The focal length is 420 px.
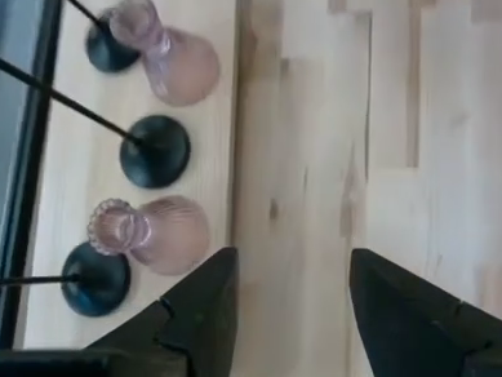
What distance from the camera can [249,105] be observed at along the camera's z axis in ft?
1.373

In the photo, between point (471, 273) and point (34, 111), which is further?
point (34, 111)

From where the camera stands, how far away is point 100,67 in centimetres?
41.2

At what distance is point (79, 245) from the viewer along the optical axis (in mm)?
381

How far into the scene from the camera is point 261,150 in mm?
406

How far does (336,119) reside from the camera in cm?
39.1

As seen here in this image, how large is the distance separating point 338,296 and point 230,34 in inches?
10.09

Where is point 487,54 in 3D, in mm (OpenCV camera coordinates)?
(209, -118, 364)

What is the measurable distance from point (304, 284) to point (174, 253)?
120 millimetres

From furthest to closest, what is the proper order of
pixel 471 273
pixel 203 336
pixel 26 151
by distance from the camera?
pixel 26 151
pixel 471 273
pixel 203 336

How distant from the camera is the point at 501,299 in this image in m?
0.328

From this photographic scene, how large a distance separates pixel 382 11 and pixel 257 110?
0.498ft

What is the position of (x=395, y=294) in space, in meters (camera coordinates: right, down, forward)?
(0.027, 0.020, 0.078)

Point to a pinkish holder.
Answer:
(152, 230)

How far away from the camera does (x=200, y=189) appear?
368mm

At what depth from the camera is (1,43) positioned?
162.2 cm

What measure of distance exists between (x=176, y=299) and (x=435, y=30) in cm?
39.1

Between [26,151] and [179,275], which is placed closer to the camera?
[179,275]
